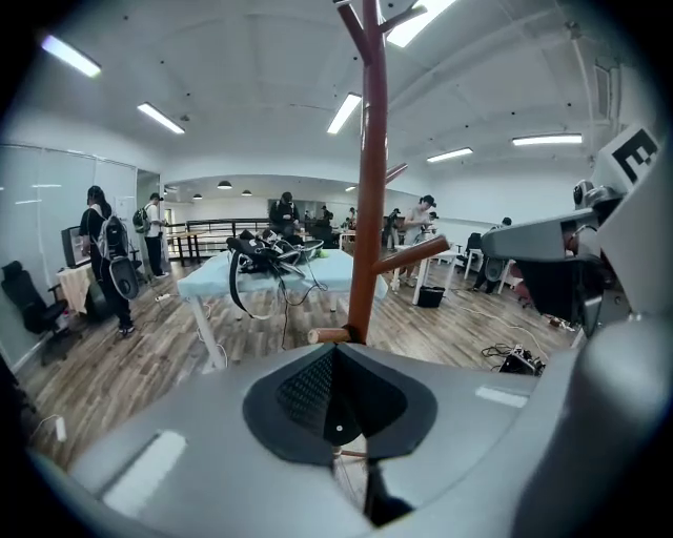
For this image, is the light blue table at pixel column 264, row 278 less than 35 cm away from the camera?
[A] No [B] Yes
A

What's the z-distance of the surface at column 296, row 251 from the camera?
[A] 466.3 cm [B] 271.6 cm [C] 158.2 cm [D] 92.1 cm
D

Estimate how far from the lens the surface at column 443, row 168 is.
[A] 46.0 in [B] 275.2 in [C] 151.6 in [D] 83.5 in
C

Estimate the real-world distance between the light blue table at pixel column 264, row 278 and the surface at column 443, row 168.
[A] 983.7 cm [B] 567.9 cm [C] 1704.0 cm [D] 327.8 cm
B

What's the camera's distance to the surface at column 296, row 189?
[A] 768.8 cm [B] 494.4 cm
B

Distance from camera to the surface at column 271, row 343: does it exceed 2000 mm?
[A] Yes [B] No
B

